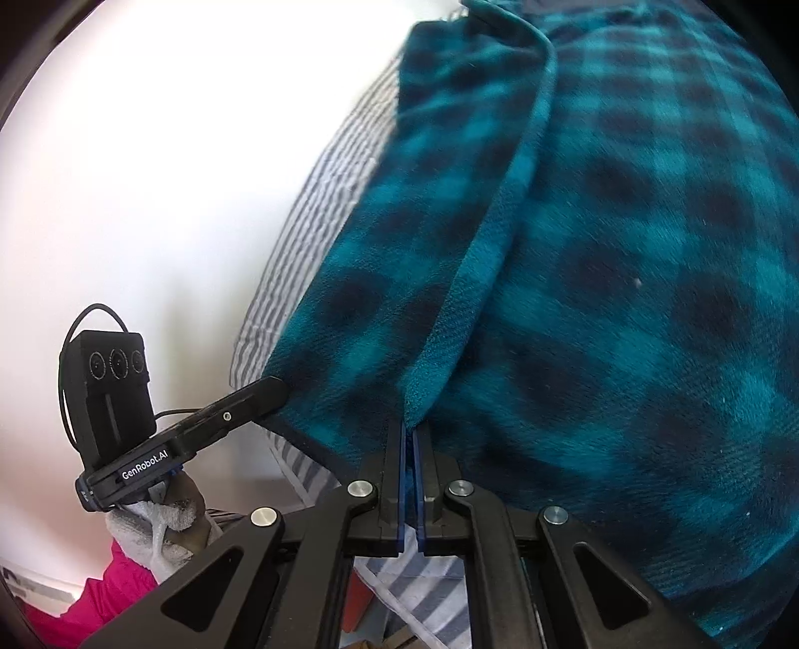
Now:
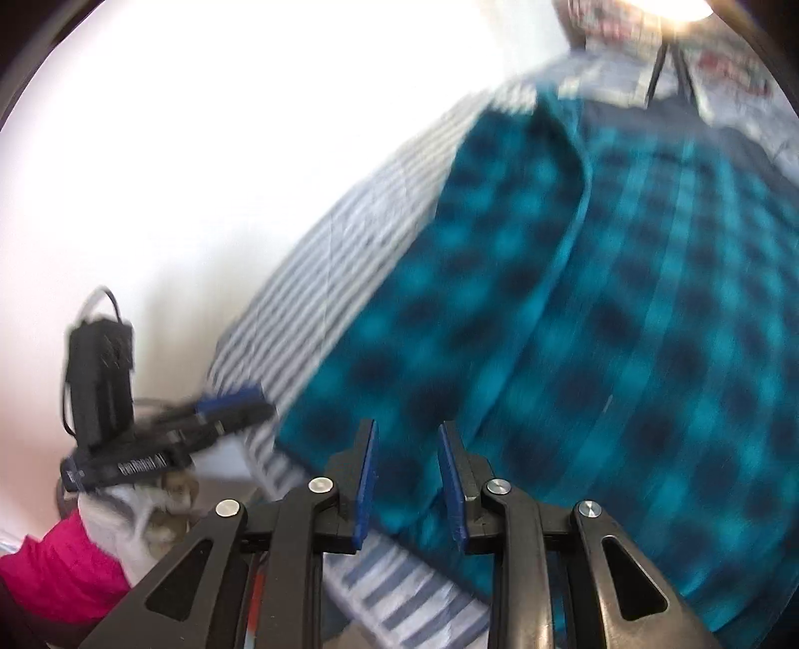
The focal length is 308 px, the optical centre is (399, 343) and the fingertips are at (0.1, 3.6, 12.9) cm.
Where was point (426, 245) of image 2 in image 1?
[391, 161]
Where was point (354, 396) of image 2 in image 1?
[333, 334]
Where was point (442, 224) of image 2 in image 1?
[403, 139]
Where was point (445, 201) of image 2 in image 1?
[401, 118]
